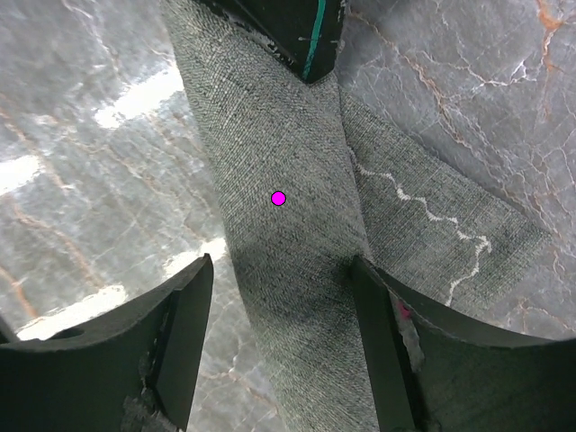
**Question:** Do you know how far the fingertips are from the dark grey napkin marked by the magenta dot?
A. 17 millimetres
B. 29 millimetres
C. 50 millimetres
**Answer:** B

